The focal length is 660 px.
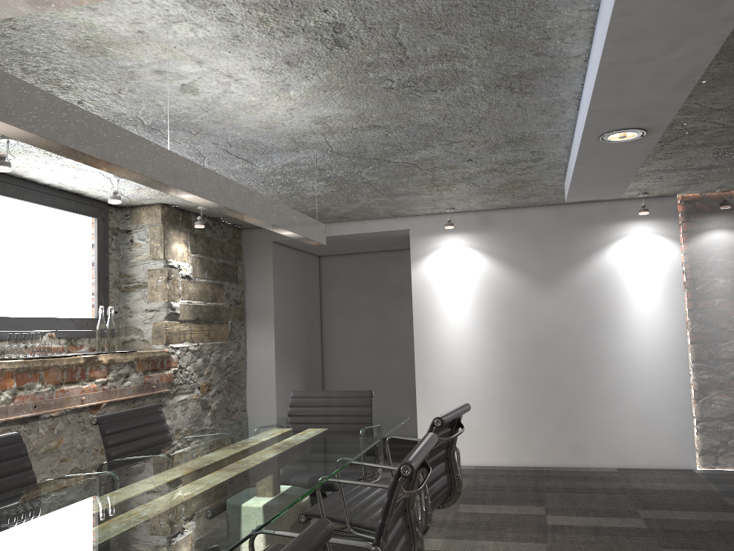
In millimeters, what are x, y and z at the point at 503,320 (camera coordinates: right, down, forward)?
(1145, 374, 5530)

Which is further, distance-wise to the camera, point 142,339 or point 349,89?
point 142,339

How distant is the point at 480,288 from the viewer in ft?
18.4

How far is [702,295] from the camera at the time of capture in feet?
15.2

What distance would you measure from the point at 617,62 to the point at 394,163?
1.90 m

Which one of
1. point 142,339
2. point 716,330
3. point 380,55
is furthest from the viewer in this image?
point 142,339

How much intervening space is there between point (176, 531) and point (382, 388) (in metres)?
5.67

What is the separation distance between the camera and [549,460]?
211 inches

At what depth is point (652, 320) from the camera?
17.2ft

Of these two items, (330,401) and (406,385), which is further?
(406,385)

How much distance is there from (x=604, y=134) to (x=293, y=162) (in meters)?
1.73

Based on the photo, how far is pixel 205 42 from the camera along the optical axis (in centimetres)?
224

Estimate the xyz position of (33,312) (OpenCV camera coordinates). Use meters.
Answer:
(-2.06, 0.23, 4.06)

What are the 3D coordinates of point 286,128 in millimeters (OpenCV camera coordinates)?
(-391, -713, 3199)

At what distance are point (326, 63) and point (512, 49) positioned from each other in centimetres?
68

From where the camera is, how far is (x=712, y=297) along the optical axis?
14.4ft

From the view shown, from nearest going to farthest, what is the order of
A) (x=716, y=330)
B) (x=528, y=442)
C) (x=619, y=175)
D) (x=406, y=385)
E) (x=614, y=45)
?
(x=614, y=45), (x=619, y=175), (x=716, y=330), (x=528, y=442), (x=406, y=385)

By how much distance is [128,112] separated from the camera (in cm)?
290

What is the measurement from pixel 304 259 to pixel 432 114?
404 centimetres

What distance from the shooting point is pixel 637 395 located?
5231 millimetres

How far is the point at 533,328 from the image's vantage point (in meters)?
5.47

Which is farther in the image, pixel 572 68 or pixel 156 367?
pixel 156 367

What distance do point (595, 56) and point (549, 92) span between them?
557mm
